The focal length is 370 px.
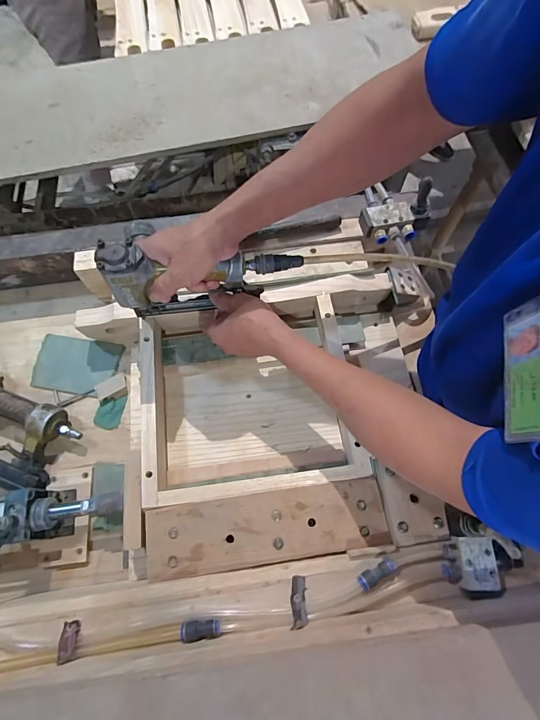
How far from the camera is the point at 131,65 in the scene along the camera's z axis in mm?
717

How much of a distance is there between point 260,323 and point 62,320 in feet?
1.310

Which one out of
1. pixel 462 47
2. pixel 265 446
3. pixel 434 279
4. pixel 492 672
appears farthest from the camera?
pixel 434 279

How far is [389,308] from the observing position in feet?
2.093

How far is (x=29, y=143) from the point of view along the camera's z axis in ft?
2.128

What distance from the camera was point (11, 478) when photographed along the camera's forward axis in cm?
51.1

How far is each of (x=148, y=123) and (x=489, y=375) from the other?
67.7cm

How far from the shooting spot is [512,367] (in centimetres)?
27.7

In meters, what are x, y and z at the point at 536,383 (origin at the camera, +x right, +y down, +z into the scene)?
(0.182, 0.016, 0.252)

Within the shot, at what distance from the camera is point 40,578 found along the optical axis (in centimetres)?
48.1

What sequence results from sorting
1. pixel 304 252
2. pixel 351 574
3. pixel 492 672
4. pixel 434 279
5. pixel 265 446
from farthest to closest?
pixel 434 279, pixel 304 252, pixel 265 446, pixel 351 574, pixel 492 672

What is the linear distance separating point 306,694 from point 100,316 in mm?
514

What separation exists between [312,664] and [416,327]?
487 mm

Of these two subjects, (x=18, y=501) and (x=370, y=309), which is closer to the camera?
(x=18, y=501)

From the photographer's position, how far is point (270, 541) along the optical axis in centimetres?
43.3

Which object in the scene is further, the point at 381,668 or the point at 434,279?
the point at 434,279

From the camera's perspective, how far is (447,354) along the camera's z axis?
40.3 centimetres

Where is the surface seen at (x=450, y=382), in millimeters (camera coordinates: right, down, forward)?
(200, 25, 407)

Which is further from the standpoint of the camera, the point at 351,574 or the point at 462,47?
the point at 351,574

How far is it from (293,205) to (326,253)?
191 mm

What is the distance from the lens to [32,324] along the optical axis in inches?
24.89

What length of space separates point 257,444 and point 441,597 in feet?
0.918

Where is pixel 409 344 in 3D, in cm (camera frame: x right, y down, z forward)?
(23.2, -2.6, 61.3)
